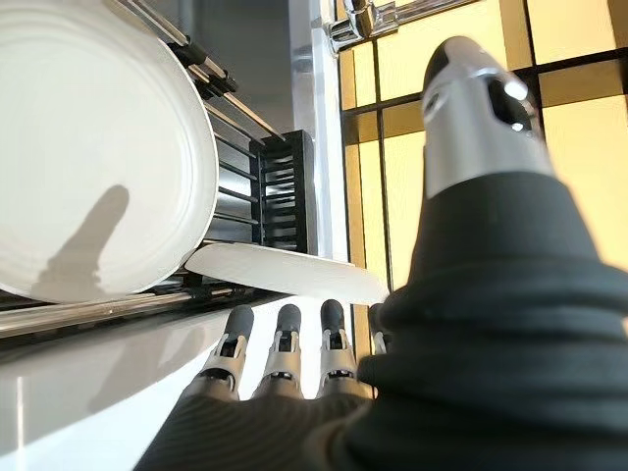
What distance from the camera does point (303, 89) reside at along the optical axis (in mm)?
437

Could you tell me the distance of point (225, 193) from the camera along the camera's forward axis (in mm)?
366

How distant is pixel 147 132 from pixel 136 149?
0.67 inches

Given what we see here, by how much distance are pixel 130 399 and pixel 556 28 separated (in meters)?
0.631

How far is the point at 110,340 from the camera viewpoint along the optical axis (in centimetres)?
14.5

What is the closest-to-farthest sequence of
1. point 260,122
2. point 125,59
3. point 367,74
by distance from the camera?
point 125,59 → point 260,122 → point 367,74

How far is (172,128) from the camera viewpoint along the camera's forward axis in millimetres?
249

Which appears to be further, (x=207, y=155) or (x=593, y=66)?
(x=593, y=66)

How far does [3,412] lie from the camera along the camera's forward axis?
0.338 feet

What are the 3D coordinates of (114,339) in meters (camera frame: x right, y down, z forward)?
(-0.096, 0.048, 0.147)

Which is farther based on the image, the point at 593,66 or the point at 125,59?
the point at 593,66

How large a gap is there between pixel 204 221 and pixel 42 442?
0.180 metres

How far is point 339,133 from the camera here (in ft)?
1.611

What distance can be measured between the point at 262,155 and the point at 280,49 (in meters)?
0.145

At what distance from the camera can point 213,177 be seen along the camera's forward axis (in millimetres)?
276

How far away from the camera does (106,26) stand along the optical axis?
194 millimetres

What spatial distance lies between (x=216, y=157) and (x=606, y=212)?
48.7 cm

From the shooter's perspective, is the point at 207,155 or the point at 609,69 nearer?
the point at 207,155

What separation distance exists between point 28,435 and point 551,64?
62.3 cm

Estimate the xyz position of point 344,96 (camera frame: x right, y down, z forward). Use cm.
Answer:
(5.6, -24.4, 51.2)

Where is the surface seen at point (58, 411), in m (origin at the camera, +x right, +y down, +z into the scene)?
(-0.101, 0.068, 0.119)

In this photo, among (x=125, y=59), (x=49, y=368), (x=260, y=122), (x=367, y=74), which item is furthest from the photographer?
(x=367, y=74)

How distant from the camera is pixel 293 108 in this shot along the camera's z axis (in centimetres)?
42.4
